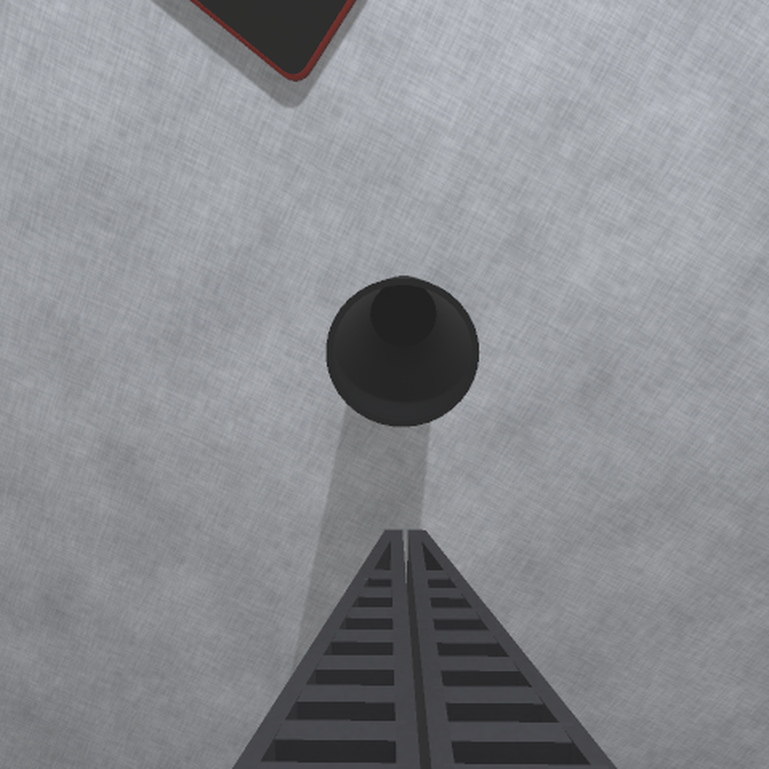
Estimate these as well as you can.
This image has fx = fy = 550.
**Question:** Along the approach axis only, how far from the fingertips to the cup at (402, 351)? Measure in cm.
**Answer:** 22.9 centimetres

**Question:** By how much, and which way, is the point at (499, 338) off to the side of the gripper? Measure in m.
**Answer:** right: 0.066 metres

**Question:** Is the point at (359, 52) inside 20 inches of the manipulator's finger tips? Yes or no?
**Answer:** yes

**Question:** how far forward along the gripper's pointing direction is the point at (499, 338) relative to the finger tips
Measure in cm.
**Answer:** 24.0 centimetres

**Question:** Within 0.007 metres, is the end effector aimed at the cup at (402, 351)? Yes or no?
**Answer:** no

